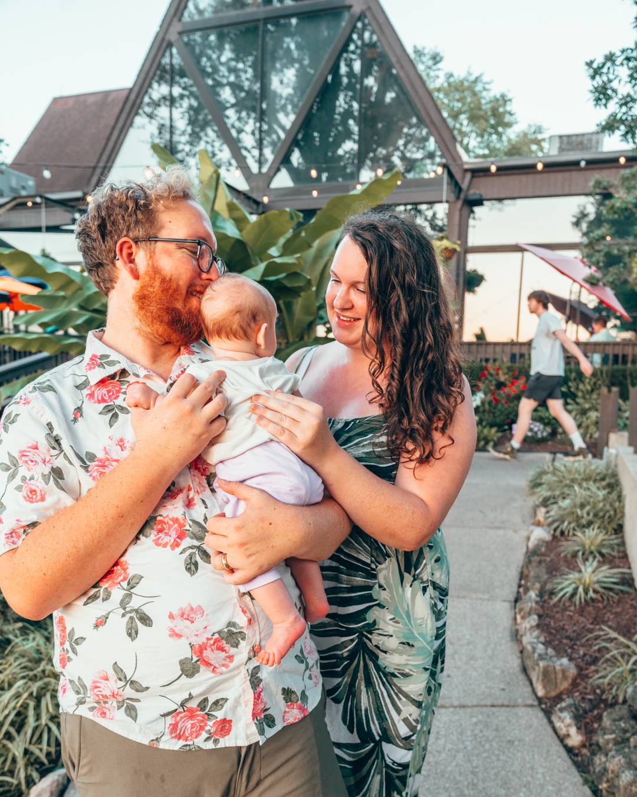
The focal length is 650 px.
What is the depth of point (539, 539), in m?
5.902
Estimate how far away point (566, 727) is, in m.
3.543
